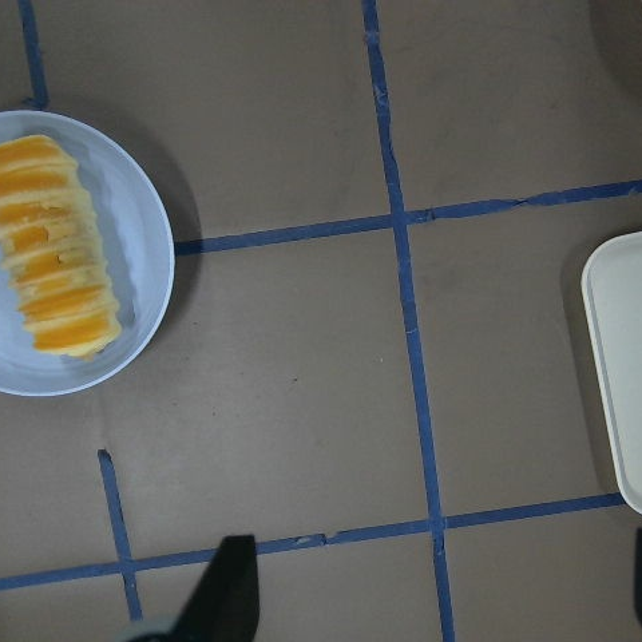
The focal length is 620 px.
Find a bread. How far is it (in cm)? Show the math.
Pixel: (38, 207)
Edge pixels: (15, 139), (87, 357)
Span in the image = √((87 − 15)² + (357 − 139)²) = 230 px
Real span ≈ 15.3 cm
Depth = focal length × real span / span in the image = 620 × 15.3 / 230 = 41.2 cm
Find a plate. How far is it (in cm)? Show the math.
Pixel: (2, 360)
Edge pixels: (69, 118), (69, 392)
Span in the image = 392 − 118 = 274 px
Real span ≈ 19.2 cm
Depth = focal length × real span / span in the image = 620 × 19.2 / 274 = 43.4 cm
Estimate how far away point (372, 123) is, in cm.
45.1
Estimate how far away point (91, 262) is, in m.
0.425
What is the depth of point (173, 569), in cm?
48.4
